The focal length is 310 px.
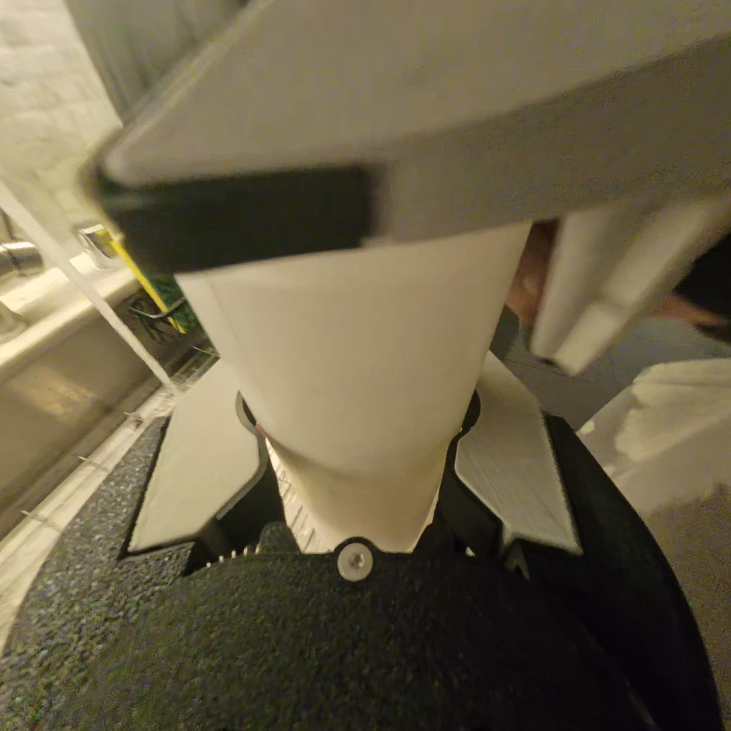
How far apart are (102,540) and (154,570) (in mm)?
13

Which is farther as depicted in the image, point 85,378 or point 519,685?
point 85,378

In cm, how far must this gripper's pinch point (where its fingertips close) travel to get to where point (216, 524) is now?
10.7

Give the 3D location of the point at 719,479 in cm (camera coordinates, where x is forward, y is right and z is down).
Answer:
(7.8, 9.0, 2.9)

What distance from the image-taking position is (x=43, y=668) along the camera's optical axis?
4.3 cm

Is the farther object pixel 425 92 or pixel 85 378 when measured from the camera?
pixel 85 378

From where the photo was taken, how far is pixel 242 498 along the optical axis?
6.5cm

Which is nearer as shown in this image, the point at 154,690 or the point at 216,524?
the point at 154,690

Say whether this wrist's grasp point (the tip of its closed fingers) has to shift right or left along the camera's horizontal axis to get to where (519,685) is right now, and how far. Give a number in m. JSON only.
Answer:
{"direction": "right", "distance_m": 0.020}

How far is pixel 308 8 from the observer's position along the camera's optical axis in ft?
0.10

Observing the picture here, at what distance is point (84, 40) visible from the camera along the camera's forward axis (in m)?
0.08

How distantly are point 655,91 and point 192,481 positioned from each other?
92 millimetres

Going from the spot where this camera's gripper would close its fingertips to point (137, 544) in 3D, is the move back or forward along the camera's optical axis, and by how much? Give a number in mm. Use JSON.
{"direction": "back", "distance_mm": 95}

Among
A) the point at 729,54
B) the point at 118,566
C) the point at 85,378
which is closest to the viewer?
the point at 729,54

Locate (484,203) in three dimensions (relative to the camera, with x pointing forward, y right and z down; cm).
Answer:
(3.8, 1.5, -2.0)

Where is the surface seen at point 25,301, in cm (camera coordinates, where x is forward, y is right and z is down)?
(40.5, -44.8, -8.4)

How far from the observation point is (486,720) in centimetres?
3.7

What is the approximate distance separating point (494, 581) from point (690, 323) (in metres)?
0.07

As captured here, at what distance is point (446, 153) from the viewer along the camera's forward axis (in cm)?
3.4

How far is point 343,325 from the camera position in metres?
0.05

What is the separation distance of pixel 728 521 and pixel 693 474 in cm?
1.3

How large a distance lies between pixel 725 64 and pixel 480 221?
2.1cm

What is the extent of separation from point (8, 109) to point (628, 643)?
0.67 m

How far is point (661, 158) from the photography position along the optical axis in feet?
0.10

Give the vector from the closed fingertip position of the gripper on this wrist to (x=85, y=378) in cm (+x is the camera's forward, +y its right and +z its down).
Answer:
(27.8, -39.3, 3.3)

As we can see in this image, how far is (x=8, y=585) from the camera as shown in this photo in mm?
346

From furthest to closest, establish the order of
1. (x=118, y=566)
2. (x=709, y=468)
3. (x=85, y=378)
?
1. (x=85, y=378)
2. (x=709, y=468)
3. (x=118, y=566)
